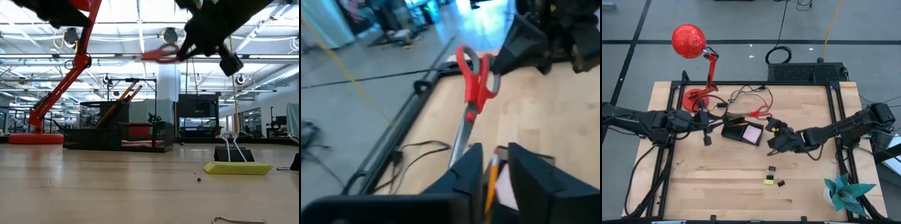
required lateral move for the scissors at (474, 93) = left
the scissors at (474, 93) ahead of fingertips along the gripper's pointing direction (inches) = 4.9
